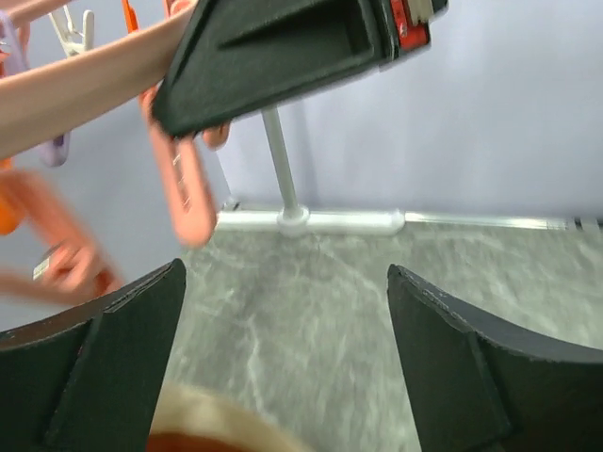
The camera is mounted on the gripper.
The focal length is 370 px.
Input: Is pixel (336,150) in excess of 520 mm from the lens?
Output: Yes
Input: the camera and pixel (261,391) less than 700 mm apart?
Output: Yes
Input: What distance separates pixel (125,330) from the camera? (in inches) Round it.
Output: 4 in
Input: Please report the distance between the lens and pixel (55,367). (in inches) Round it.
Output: 3 in
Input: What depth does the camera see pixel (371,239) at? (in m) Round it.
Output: 0.60 m
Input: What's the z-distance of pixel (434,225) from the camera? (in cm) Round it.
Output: 60 cm
